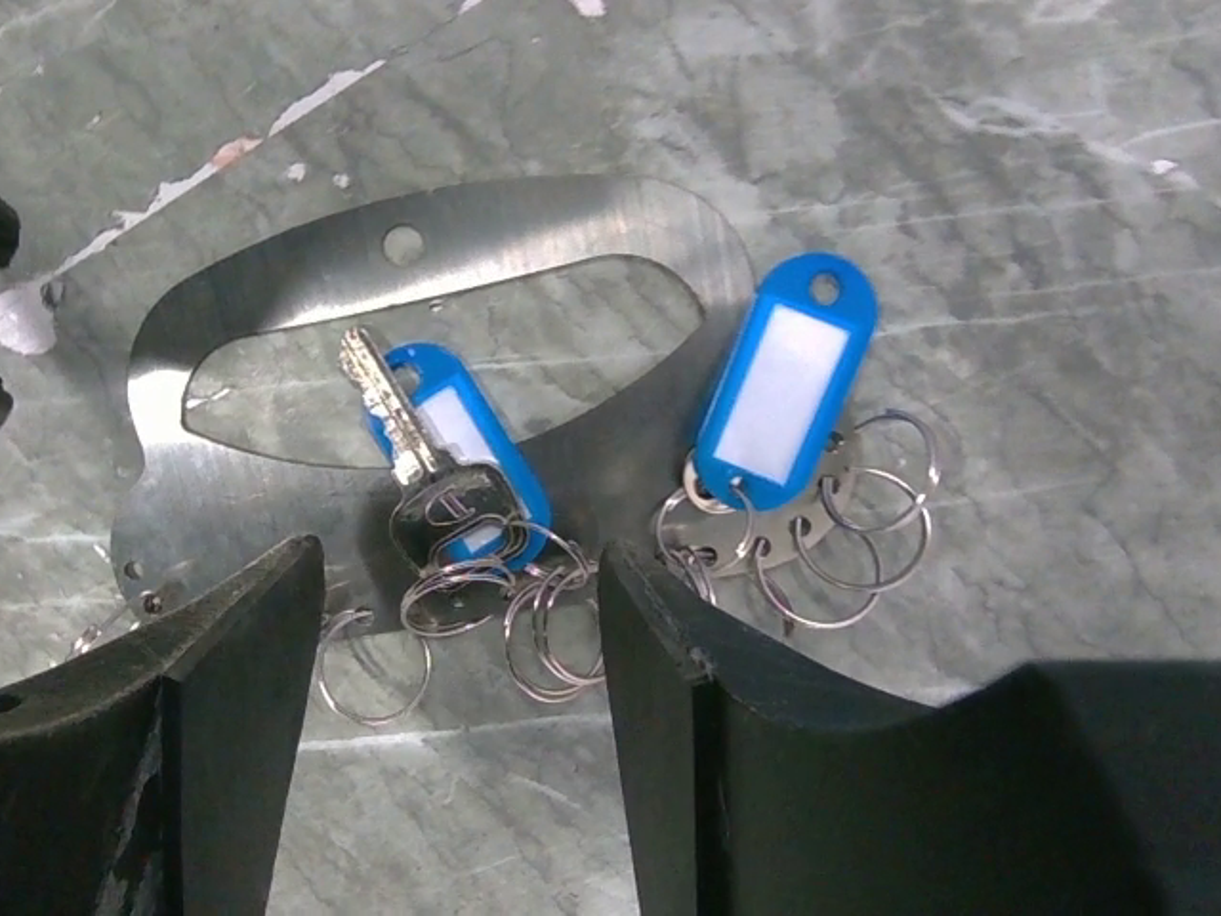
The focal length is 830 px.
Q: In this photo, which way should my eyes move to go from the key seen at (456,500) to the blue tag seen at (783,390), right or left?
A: right
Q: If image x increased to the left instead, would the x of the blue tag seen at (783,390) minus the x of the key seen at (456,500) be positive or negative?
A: negative
